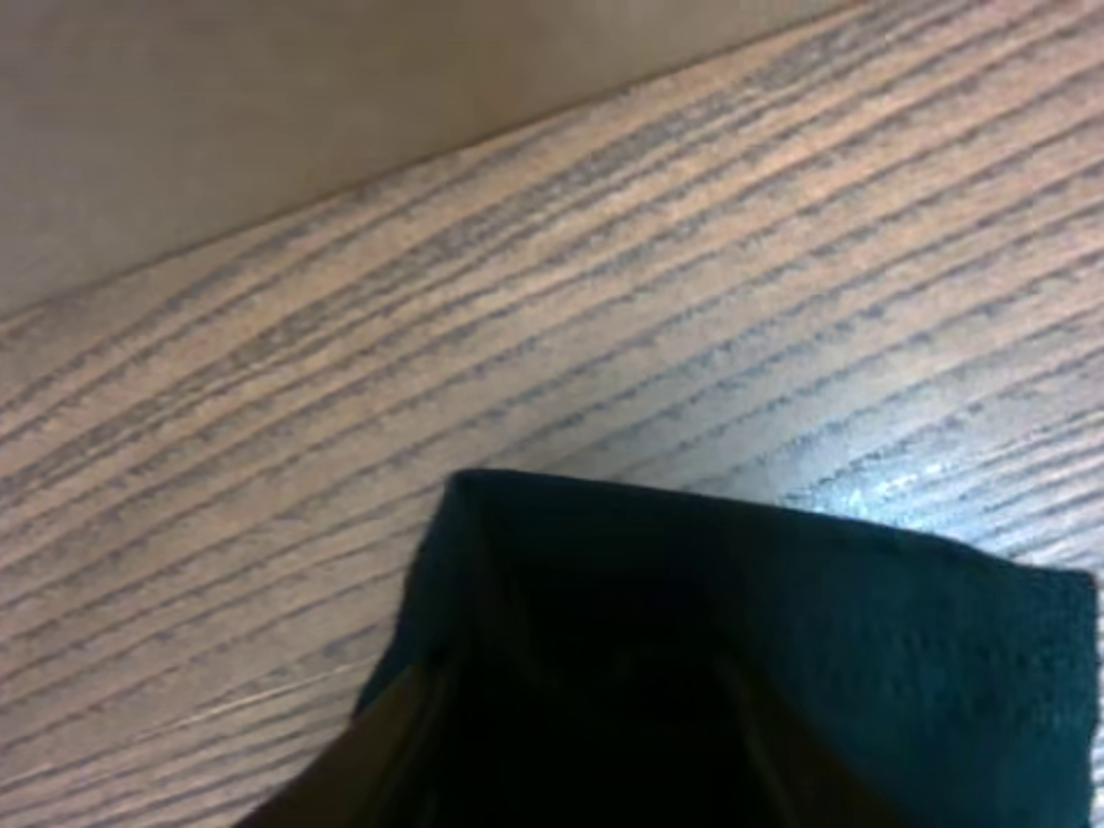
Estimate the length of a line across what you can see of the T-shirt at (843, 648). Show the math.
True size ≈ 10.1 cm
Edges: (387, 648), (1098, 648)
Size in the image = 1098 − 387 = 711 px
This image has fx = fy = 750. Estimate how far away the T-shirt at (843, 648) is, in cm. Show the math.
Distance = focal length × true size ÷ size in the image = 750 × 10.1 ÷ 711 = 10.7 cm
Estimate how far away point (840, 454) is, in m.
0.113
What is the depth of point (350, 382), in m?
0.129
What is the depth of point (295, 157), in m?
0.125
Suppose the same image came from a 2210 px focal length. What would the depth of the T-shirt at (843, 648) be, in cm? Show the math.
Distance = focal length × true size ÷ size in the image = 2210 × 10.1 ÷ 711 = 31.4 cm
